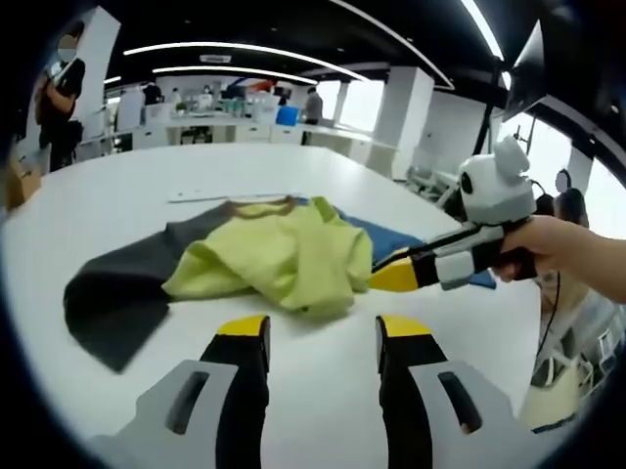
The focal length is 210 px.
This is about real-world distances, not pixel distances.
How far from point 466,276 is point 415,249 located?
65mm

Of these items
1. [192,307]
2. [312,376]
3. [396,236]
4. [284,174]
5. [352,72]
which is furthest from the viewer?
[352,72]

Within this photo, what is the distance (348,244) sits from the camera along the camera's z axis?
241 mm

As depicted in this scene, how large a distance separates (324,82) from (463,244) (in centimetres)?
692.1

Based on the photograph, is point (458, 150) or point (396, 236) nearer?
point (396, 236)

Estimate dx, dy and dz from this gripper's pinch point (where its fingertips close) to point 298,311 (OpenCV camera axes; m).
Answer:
(-0.020, 0.029, 0.071)

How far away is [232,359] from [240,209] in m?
0.30

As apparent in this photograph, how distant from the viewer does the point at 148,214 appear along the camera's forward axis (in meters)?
0.27

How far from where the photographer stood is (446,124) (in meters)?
3.49

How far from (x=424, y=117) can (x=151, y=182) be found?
15.149ft

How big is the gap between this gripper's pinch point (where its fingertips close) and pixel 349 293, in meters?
0.07

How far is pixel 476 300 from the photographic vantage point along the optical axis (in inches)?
9.93

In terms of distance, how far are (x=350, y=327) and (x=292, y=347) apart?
0.06m

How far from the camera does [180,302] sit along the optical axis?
16.2 cm

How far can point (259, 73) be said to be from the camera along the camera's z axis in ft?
15.05

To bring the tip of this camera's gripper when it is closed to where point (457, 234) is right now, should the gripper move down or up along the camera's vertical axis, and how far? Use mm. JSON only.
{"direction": "up", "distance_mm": 47}

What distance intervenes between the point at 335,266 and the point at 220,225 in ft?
0.61

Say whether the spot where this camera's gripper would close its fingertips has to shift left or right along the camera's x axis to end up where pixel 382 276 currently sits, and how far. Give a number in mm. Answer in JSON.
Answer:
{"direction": "right", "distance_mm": 60}

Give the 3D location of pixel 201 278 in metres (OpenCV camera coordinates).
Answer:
(-0.120, 0.048, 0.180)

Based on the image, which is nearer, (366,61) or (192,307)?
(192,307)

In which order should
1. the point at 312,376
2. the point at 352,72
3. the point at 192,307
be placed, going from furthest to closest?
the point at 352,72 > the point at 192,307 > the point at 312,376

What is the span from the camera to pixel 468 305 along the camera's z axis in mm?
240

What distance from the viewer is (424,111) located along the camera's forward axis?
339.1cm

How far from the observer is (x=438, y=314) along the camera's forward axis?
8.71 inches

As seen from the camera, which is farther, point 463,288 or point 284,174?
point 284,174

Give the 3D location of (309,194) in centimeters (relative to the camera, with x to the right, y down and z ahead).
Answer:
(-2.7, -8.1, 46.5)

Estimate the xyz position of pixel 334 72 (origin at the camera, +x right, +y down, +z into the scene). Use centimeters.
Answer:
(36.5, -462.2, 477.8)
